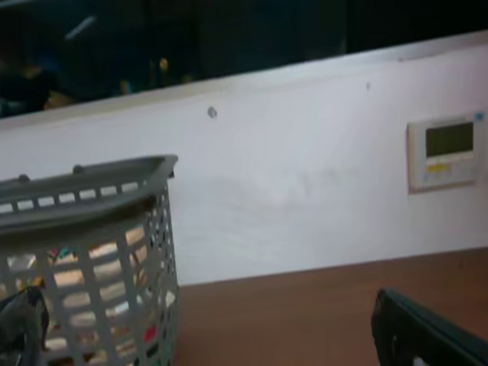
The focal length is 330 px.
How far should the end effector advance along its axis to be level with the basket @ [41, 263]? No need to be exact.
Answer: 158 mm.
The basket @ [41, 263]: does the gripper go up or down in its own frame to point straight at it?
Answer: Down.
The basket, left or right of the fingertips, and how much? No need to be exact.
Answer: Left: 149 mm.
